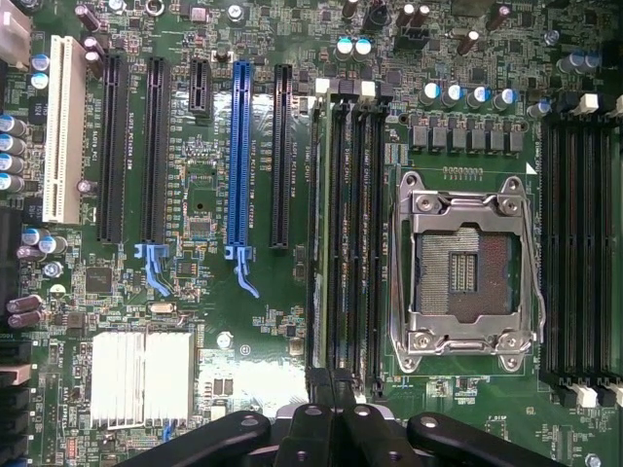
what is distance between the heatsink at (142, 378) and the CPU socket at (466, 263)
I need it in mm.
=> I get 171 millimeters.
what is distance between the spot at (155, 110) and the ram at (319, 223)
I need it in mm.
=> I get 100 millimeters.
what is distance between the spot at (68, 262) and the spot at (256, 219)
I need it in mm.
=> I get 94 millimeters.
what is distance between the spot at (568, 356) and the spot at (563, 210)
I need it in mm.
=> I get 78 millimeters.
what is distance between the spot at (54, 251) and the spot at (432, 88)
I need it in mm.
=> I get 203 millimeters.
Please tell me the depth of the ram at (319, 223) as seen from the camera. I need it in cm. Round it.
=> Estimated at 19 centimeters.
